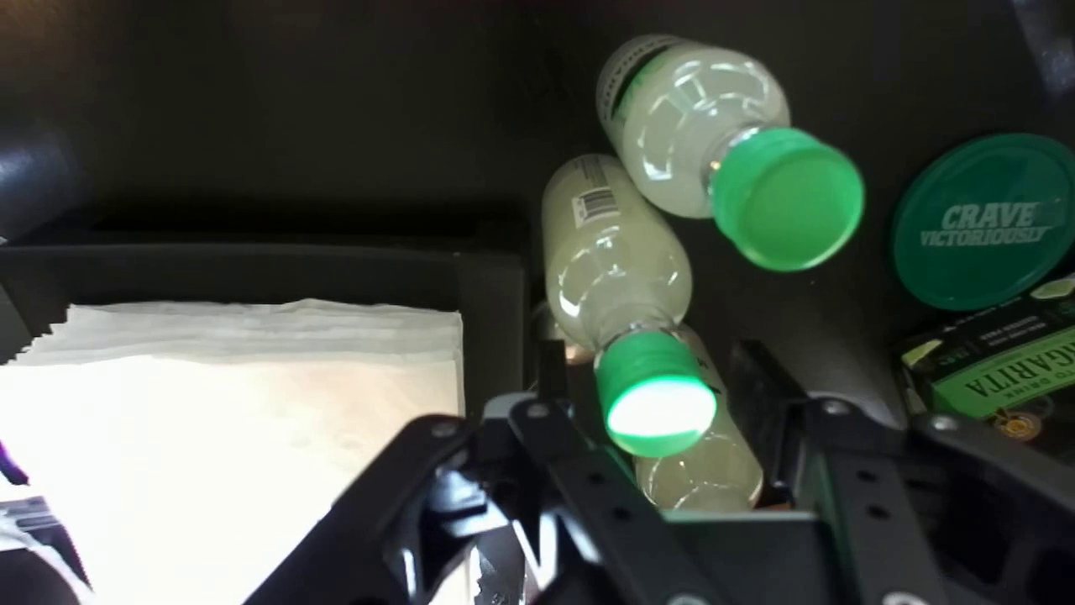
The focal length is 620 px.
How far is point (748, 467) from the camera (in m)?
0.230
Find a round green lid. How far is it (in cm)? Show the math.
Pixel: (658, 402)
Endpoints: (622, 337), (679, 451)
Apparent size = √((679 − 622)² + (451 − 337)²) = 127 px
Real size ≈ 3.0 cm
Depth = focal length × real size / apparent size = 620 × 3.0 / 127 = 14.6 cm
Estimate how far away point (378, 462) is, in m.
0.108
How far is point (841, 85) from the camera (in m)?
0.266
